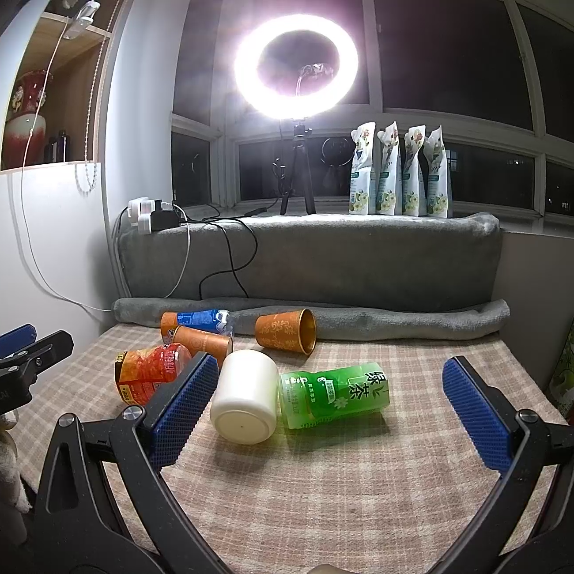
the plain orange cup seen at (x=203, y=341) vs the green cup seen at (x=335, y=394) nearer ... green cup
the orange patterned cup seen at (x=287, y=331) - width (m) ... 0.063
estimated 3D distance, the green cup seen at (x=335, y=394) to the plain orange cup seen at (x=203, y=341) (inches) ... 8.3
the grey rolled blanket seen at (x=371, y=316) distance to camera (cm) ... 45.2
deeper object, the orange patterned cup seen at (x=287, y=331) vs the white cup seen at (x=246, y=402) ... orange patterned cup
